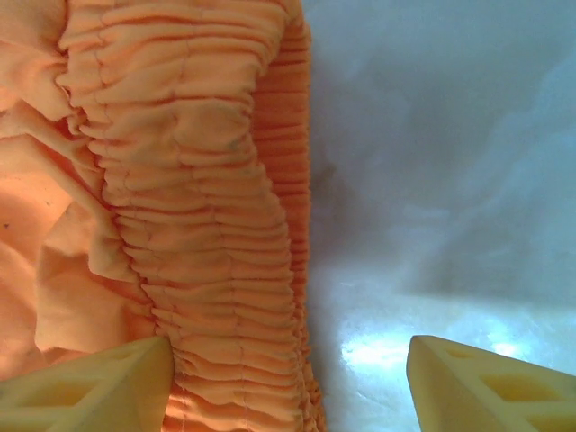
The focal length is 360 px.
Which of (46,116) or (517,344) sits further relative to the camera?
(517,344)

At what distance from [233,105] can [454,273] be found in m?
0.080

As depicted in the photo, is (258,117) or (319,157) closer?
(258,117)

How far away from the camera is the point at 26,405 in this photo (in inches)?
2.40

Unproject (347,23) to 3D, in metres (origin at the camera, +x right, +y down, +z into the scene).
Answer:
(0.016, -0.053, 0.096)

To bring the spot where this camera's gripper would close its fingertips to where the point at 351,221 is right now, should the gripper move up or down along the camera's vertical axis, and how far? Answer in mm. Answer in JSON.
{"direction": "up", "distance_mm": 35}

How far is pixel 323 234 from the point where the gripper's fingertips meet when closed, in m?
0.037

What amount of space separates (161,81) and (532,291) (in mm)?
112

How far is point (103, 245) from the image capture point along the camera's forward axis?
0.081 m

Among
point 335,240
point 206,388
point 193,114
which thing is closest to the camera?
point 193,114

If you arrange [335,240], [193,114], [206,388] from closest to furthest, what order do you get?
[193,114] < [206,388] < [335,240]

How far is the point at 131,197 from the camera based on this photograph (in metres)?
0.076

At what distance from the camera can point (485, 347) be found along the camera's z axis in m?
0.109

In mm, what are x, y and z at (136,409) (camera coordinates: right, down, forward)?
(-31, 39, 72)

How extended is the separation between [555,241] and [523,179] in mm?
20

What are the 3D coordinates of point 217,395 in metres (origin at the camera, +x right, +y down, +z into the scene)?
(-0.018, 0.045, 0.091)

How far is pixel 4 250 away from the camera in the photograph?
0.106 metres

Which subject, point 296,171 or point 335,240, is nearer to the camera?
point 296,171

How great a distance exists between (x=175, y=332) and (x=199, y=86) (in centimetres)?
5.7

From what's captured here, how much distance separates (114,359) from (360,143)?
8.3 centimetres

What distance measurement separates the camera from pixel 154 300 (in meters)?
0.085

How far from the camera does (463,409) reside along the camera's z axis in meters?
0.067

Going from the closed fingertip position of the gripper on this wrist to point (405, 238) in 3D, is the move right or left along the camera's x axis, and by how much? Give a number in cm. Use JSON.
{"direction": "right", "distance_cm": 3.5}

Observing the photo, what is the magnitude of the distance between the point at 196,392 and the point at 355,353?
54mm

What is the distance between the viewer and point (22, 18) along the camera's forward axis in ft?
0.237

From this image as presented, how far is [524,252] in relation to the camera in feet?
0.327

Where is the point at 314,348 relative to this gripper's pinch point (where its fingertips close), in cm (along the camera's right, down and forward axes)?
(0.8, 0.9, 2.8)
